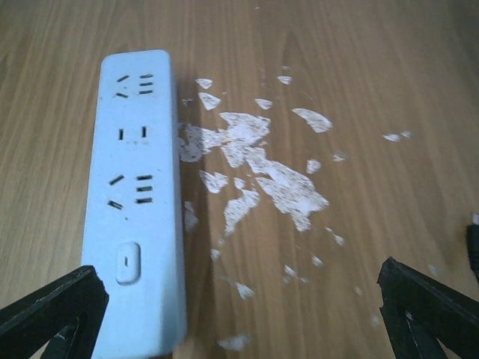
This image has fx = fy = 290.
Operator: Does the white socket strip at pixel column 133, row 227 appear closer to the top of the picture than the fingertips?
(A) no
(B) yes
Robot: (B) yes
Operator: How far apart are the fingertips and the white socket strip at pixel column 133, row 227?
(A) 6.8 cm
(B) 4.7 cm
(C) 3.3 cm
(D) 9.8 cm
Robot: (A) 6.8 cm
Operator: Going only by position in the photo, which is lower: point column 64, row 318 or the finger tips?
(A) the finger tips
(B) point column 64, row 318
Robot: (B) point column 64, row 318
